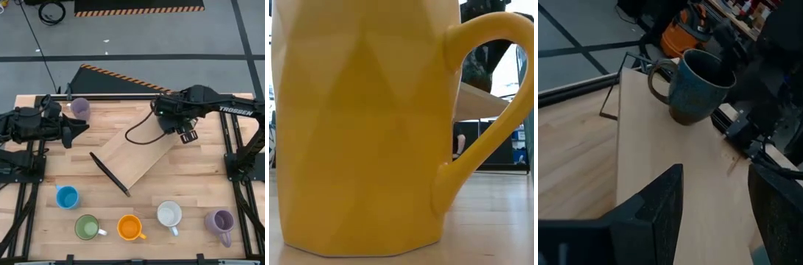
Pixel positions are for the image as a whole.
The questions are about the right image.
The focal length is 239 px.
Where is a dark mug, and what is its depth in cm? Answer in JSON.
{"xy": [695, 84], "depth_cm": 36.4}
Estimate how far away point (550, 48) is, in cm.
180.7
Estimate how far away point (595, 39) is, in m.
2.191
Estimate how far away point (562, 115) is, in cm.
49.2
